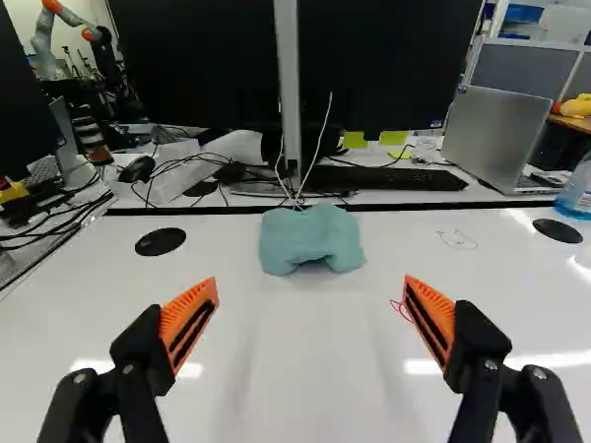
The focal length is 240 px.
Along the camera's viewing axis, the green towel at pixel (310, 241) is 0.424m out.
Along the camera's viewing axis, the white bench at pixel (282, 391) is 0.245m out.
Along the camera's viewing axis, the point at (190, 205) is 0.589m out.
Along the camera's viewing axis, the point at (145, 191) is 0.584m out.
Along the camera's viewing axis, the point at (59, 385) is 0.099m out.
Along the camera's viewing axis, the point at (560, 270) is 0.374m out.
